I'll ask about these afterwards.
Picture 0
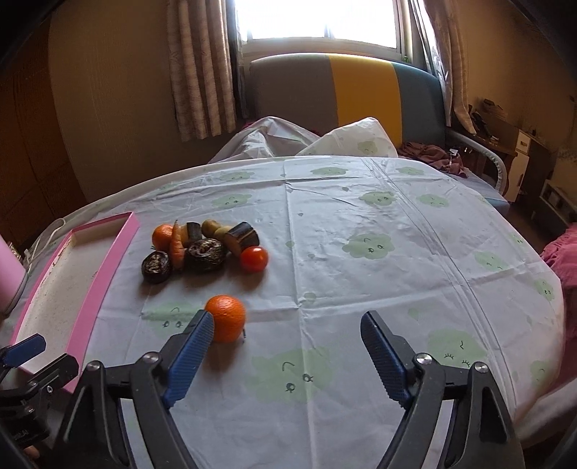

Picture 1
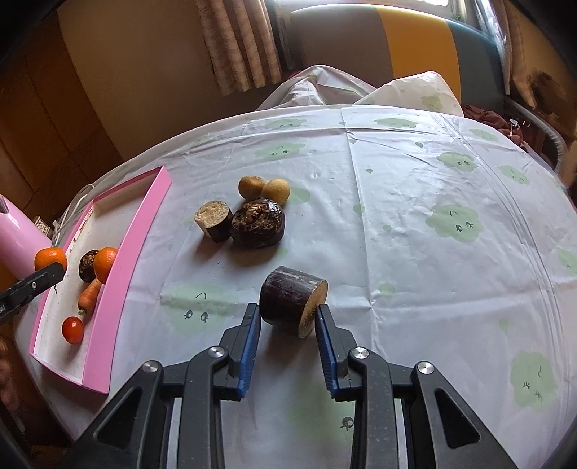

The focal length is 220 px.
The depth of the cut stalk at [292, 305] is four inches.
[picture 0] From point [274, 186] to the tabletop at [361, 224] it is seven inches.
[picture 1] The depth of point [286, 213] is eight inches.
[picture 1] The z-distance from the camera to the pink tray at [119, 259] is seven inches.
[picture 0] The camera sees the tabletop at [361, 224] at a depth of eleven inches.
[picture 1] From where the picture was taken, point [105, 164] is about forty-five inches away.
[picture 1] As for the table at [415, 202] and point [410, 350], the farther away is the table at [415, 202].
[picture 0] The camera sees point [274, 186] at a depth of fifteen inches.
